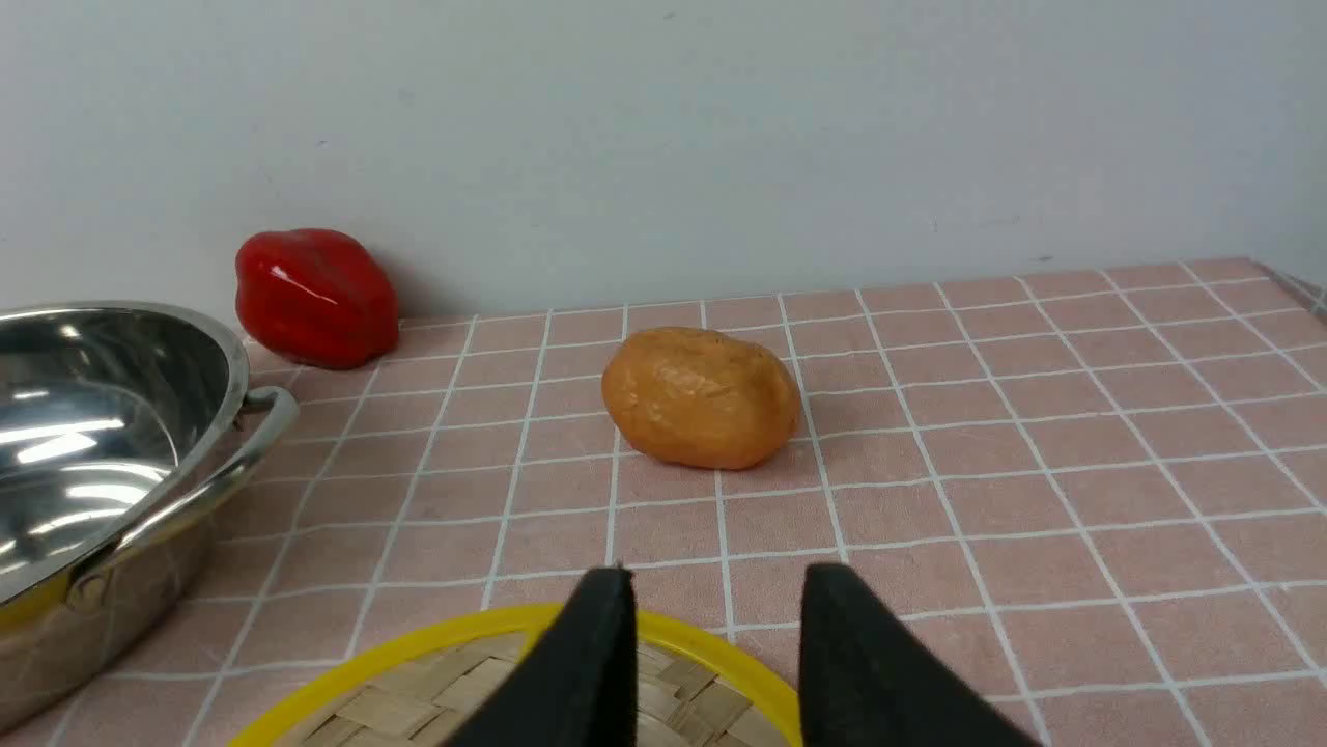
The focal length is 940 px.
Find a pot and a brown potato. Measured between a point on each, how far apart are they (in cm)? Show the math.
Pot: pixel (126, 395), depth ≈ 41.8 cm
Brown potato: pixel (702, 400), depth ≈ 36.8 cm
Gap in the image plane ≈ 25.4 cm
Depth gap = 41.8 - 36.8 = 5.0 cm
Distance = √(gap in the image plane² + depth gap²) = √(25.4² + 5.0²) = 25.9 cm
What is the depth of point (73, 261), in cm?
55.1
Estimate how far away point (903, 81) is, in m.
0.486
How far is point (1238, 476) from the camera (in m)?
0.369
